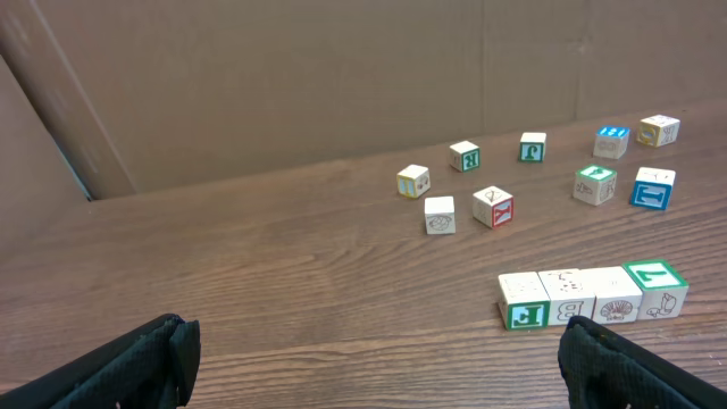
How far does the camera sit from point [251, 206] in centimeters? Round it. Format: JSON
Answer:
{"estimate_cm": 54}
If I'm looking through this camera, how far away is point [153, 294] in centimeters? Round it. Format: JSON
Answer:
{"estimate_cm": 40}
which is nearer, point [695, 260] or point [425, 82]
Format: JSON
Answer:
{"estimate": "point [695, 260]"}
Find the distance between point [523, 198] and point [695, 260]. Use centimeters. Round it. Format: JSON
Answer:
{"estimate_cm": 16}
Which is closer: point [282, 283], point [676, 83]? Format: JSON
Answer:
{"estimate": "point [282, 283]"}
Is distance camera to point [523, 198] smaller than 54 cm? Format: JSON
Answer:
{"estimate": true}
